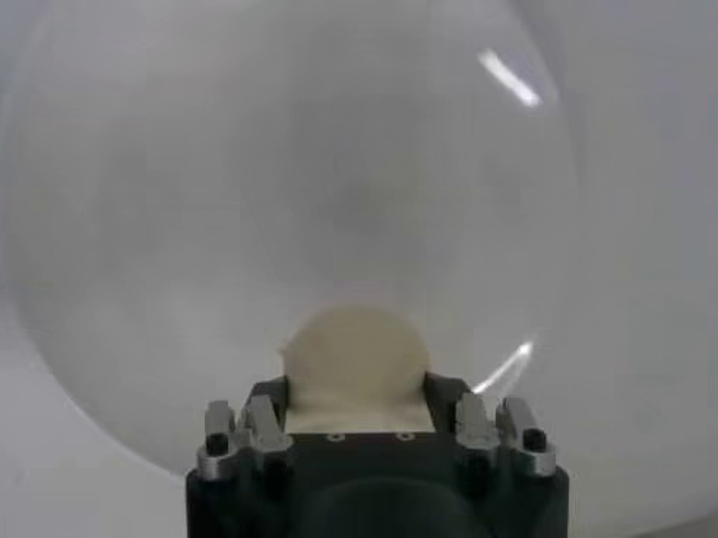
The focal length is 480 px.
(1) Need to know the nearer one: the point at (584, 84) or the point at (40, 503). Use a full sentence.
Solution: In this photo, of the point at (584, 84) and the point at (40, 503), the one closer to the camera is the point at (40, 503).
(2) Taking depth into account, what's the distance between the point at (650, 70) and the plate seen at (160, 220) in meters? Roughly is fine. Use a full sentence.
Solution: A straight line from the point at (650, 70) to the plate seen at (160, 220) would be 0.33 metres long.
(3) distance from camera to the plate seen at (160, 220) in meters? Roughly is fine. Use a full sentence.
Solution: The estimated depth of the plate seen at (160, 220) from the camera is 0.25 metres.
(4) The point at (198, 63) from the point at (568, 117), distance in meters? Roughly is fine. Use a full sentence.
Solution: The actual distance between the point at (198, 63) and the point at (568, 117) is close to 0.23 metres.
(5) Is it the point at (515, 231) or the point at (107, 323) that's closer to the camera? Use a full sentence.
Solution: For the point at (515, 231) versus the point at (107, 323), closer to the camera is the point at (107, 323).
